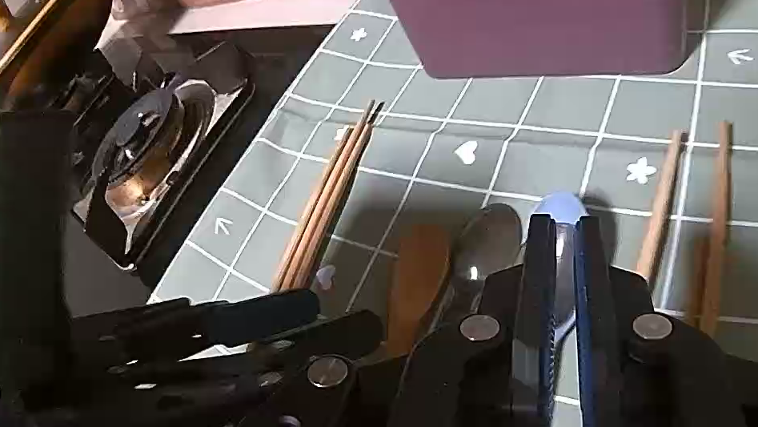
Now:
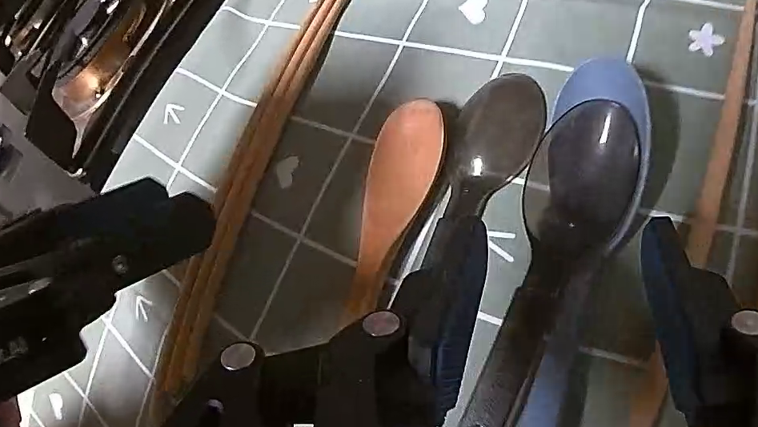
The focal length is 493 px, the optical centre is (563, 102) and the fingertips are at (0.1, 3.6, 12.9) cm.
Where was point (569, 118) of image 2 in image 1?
[536, 238]
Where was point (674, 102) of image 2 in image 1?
[615, 221]
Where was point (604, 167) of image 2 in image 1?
[560, 273]
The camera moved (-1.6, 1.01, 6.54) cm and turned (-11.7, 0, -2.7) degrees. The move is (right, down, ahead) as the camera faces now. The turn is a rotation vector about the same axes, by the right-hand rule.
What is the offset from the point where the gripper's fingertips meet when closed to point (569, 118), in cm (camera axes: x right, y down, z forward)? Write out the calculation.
In image 1: (536, 238)
Lens distortion: small
Without the rotation = (536, 238) rotated by (11.7, 0, 2.7) degrees = (533, 133)
Parallax in x = 533 − 569 = -36 px
Pixels from centre = 533 − 563 = -30 px
Depth = (focal length × move right − pixels from centre × move ahead) / parallax = (493 × (-1.6) − (-30) × 6.54) / (-36) = (-788.8 − (-196.2)) / (-36) = -592.6 / (-36) = 16.5 cm
Right of the camera = (x − centre x) × depth / focal length = (569 − 563) × 16.5 / 493 = 0.2 cm
Down from the camera = (y − centre y) × depth / focal length = (118 − 102) × 16.5 / 493 = 0.5 cm
From the fingertips = (right, down, depth) − fingertips = (0.2, 0.5, 16.5) − (0.1, 3.6, 12.9) = (0.1, -3.1, 3.6) cm
Between the fingers? no
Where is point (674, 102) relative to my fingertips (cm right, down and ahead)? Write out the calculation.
In image 1: (615, 221)
Lens distortion: small
Without the rotation = (615, 221) rotated by (11.7, 0, 2.7) degrees = (610, 120)
Parallax in x = 610 − 674 = -64 px
Pixels from centre = 610 − 563 = 47 px
Depth = (focal length × move right − pixels from centre × move ahead) / parallax = (493 × (-1.6) − 47 × 6.54) / (-64) = (-788.8 − 307.38) / (-64) = -1096.18 / (-64) = 17.1 cm
Right of the camera = (x − centre x) × depth / focal length = (674 − 563) × 17.1 / 493 = 3.9 cm
Down from the camera = (y − centre y) × depth / focal length = (102 − 102) × 17.1 / 493 = 0.0 cm
From the fingertips = (right, down, depth) − fingertips = (3.9, 0.0, 17.1) − (0.1, 3.6, 12.9) = (3.8, -3.6, 4.2) cm
Between the fingers? no
